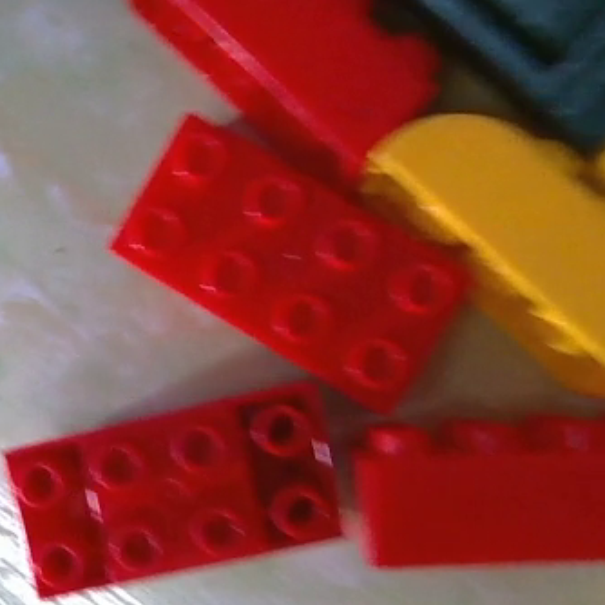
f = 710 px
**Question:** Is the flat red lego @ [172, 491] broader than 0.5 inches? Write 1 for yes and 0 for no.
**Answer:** 1

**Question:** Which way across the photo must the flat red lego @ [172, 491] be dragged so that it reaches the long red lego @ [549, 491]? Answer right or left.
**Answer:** right

